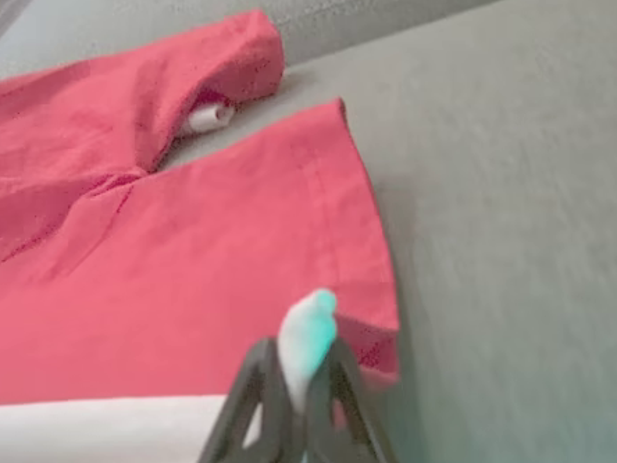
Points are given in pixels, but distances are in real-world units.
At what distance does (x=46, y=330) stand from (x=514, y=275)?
12.6 cm

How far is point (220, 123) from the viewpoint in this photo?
28.6 cm

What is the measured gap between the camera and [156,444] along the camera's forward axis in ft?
0.423

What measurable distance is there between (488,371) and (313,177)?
0.267 feet

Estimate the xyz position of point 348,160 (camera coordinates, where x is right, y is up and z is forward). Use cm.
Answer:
(1.1, 2.0, 19.8)

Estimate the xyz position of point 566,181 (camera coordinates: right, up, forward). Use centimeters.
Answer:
(6.7, 1.3, 18.2)

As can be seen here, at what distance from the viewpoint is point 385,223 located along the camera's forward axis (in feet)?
0.631

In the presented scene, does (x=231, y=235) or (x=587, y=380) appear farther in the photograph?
(x=231, y=235)

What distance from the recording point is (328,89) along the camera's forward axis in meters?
0.284

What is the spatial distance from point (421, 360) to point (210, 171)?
0.333 feet

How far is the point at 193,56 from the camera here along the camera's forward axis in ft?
1.008

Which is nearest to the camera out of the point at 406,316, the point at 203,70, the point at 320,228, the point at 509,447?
the point at 509,447

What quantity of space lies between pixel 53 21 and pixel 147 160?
0.424 metres

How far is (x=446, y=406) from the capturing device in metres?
0.140

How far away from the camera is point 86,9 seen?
0.607m

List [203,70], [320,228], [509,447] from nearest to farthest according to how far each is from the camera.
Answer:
[509,447], [320,228], [203,70]

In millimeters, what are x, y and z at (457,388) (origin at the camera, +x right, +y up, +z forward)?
(32, -33, 143)

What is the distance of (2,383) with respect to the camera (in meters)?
0.169

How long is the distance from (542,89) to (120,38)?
40.5cm

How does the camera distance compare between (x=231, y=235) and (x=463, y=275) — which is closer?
(x=463, y=275)

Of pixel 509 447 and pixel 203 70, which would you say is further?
pixel 203 70

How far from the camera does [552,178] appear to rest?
0.607 feet

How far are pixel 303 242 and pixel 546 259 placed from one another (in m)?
0.061
